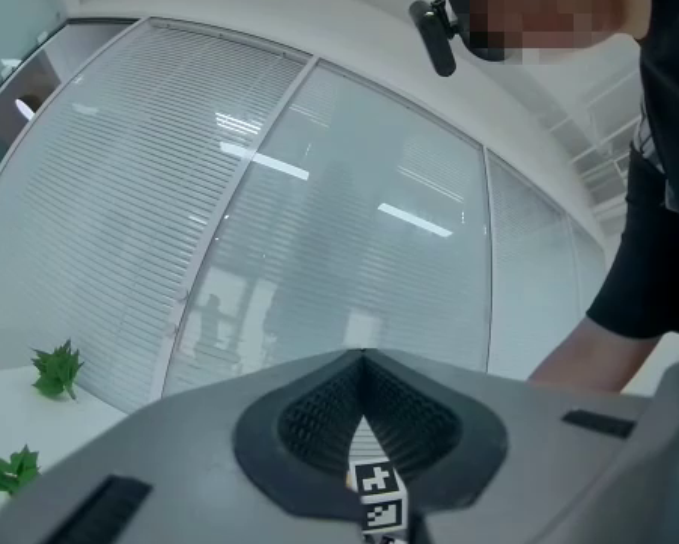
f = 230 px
pixel column 541, row 264 vs pixel column 259, row 184 farther: pixel column 541, row 264
range to pixel column 353, row 208 (centimeters): 77.7
pixel column 524, row 104 camera range (centimeters): 147.2
pixel column 459, row 45 distance from viewpoint (centimeters): 122.8
camera range to pixel column 447, row 190 (centimeters): 93.4
